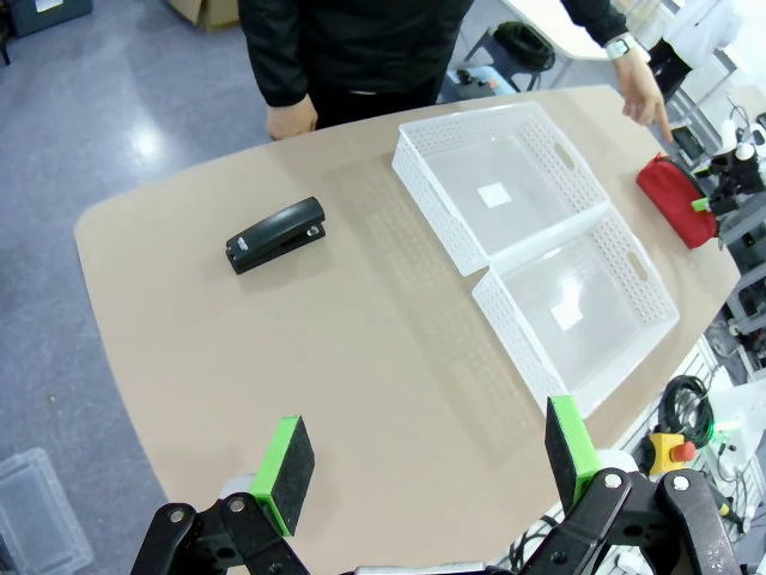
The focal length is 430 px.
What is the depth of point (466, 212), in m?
0.606
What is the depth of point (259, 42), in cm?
53.1
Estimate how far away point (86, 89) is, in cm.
151.7
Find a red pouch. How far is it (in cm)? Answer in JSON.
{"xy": [666, 182], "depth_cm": 73.8}
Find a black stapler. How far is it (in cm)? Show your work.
Location: (293, 227)
Edges: (228, 257), (323, 214)
Apparent size = sqrt((323 - 228)^2 + (257 - 214)^2) = 104 px
True size ≈ 11.6 cm
Distance = focal length * true size / apparent size = 430 * 11.6 / 104 = 48.0 cm
